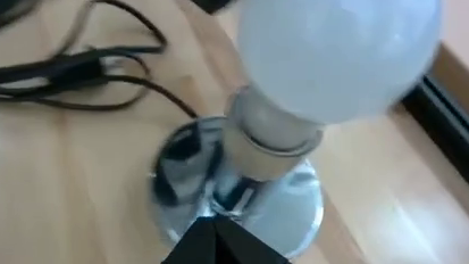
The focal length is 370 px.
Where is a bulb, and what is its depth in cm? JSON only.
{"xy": [340, 32], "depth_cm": 10.4}
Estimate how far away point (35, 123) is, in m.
0.230
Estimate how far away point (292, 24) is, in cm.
10.9
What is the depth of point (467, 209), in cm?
23.9
